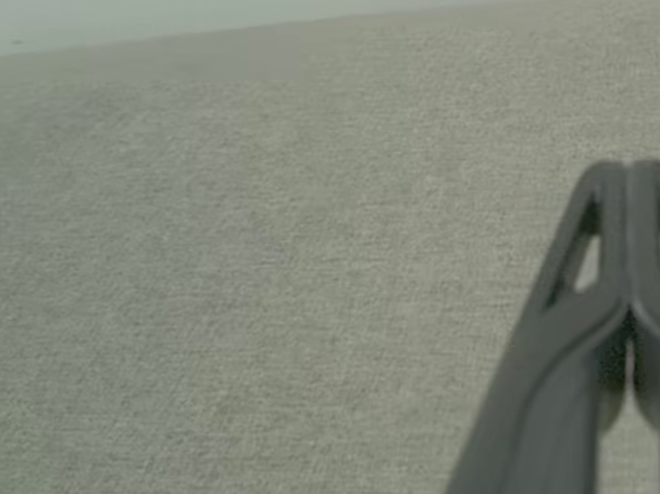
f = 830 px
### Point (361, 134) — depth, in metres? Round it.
0.41

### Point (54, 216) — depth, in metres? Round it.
0.44

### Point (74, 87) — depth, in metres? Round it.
0.57

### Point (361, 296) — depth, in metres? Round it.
0.32

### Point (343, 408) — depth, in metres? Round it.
0.29

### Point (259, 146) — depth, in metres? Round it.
0.43

